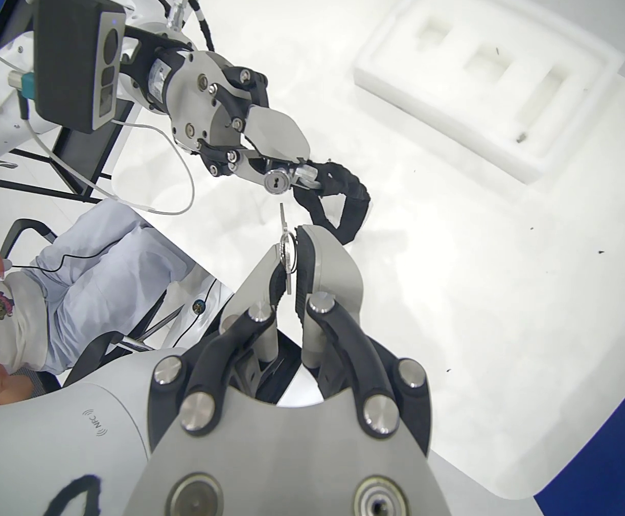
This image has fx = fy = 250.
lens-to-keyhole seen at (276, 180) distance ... 17.0cm
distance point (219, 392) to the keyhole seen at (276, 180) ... 14.0cm
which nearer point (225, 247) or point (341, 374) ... point (341, 374)
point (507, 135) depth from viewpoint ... 31.5cm
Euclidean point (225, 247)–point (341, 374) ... 42.7cm
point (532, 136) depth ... 30.6cm
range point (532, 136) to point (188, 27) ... 68.9cm
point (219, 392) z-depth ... 6.2cm
